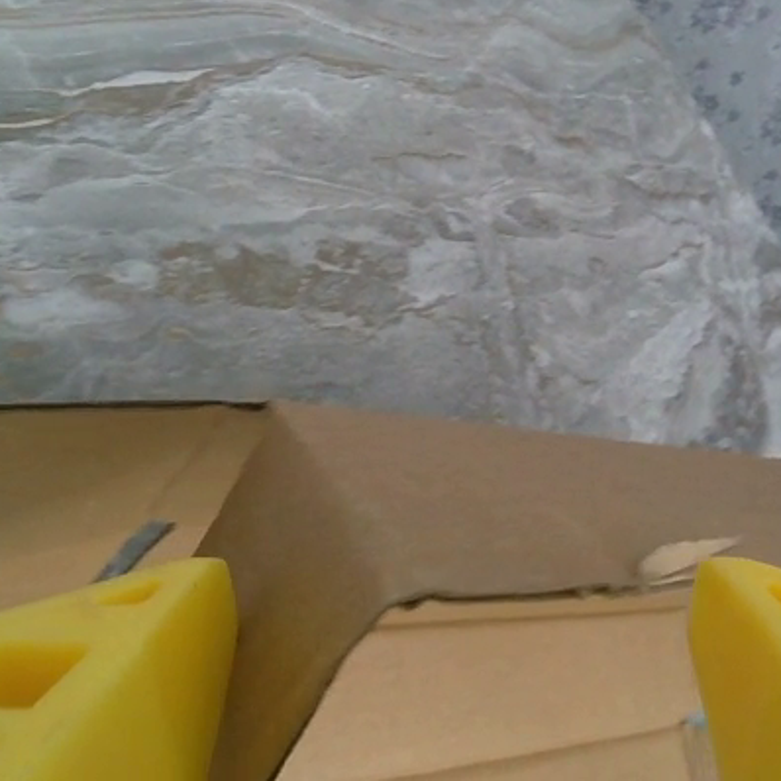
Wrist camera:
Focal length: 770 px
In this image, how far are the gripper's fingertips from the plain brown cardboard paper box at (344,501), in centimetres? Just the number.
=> 1.9
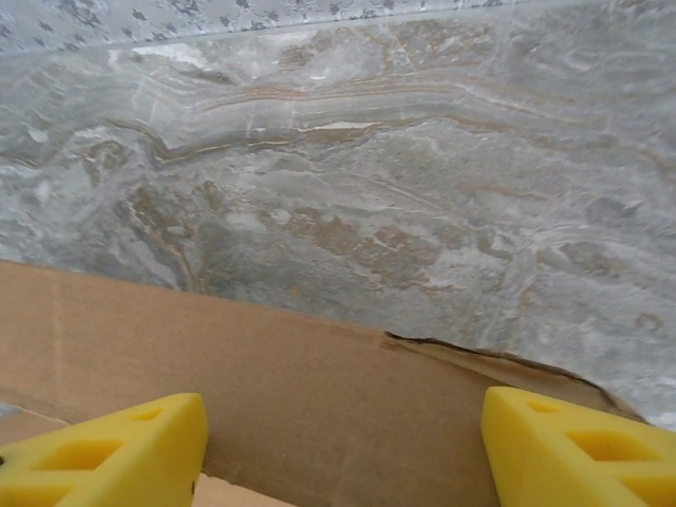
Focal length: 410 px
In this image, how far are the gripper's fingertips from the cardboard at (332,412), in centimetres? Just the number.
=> 1.1
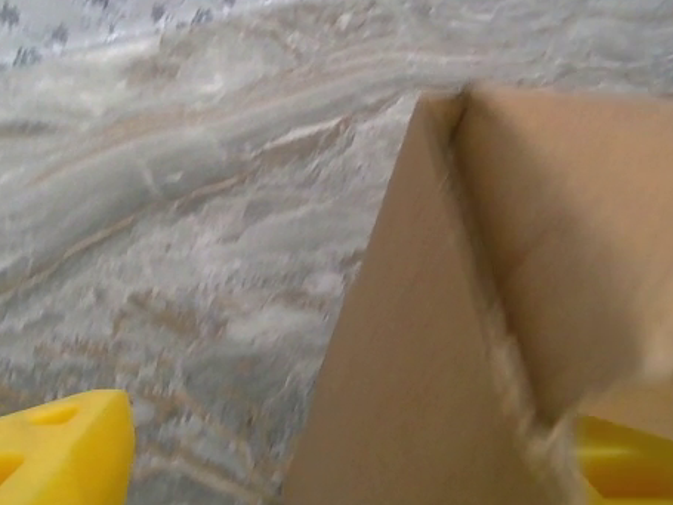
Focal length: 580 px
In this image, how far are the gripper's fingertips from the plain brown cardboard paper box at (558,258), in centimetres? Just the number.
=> 5.3
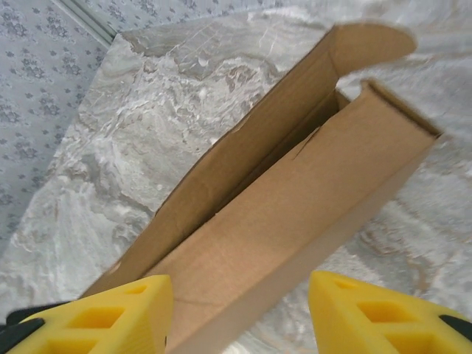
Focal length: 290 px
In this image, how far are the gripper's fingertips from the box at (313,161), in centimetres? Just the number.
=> 9.5
